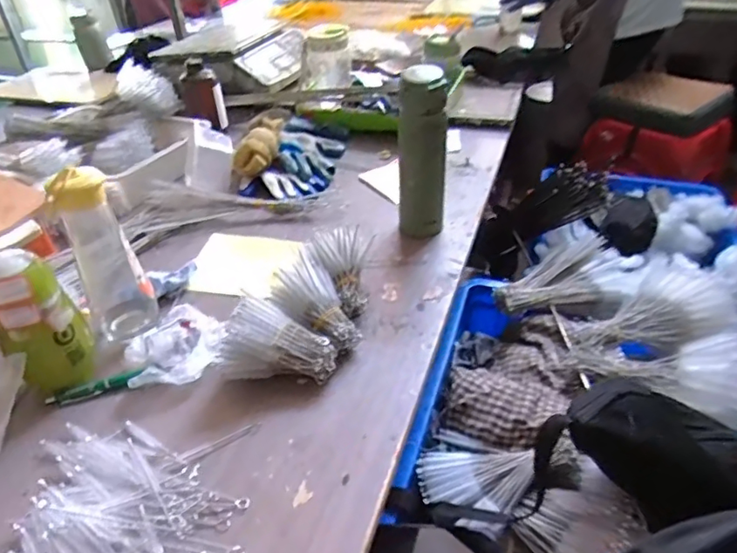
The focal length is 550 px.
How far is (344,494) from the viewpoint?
464 millimetres

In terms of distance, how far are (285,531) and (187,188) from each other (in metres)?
0.561

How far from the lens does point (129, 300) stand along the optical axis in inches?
25.75

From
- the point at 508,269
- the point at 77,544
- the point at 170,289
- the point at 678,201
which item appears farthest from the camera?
the point at 508,269

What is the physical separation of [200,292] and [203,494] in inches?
11.91

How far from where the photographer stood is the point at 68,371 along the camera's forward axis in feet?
1.807

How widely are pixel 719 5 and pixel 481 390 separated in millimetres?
1835

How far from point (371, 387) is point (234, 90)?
874 millimetres

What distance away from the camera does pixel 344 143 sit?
101.5 cm

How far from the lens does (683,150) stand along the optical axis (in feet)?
4.736

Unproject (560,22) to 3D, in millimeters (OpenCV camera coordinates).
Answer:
(542, -718, 1540)

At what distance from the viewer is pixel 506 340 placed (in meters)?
0.825

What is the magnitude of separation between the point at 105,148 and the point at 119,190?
0.110 m

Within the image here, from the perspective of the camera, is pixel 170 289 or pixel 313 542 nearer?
pixel 313 542

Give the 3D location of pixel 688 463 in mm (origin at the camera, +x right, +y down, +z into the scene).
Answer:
(287, 168, 489)

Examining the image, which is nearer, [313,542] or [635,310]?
[313,542]

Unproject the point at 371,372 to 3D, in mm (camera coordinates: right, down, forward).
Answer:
(4, 100, 569)

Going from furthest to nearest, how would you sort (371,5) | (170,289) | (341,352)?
(371,5) → (170,289) → (341,352)

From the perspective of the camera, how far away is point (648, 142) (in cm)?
147.1

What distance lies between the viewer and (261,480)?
0.479m

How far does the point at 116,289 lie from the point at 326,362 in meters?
0.281

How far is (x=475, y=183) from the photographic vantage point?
2.913 ft

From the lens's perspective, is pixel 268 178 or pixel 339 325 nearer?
pixel 339 325
